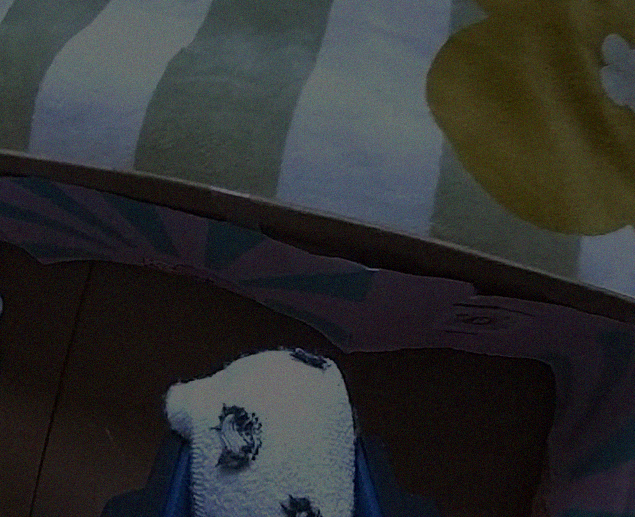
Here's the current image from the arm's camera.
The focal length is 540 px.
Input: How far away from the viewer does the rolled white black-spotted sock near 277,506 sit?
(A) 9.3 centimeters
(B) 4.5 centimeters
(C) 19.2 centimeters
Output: (A) 9.3 centimeters
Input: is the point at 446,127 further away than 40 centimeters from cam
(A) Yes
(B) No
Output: (B) No
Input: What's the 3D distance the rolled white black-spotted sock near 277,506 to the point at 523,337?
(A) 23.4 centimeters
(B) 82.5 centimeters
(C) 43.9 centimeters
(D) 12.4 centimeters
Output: (D) 12.4 centimeters
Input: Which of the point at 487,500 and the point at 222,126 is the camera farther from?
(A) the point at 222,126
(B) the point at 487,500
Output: (A) the point at 222,126
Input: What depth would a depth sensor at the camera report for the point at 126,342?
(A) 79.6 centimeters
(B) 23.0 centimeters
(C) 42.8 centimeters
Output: (B) 23.0 centimeters
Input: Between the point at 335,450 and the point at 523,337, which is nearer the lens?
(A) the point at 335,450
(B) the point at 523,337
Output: (A) the point at 335,450
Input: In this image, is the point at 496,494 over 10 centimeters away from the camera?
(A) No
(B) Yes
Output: (B) Yes
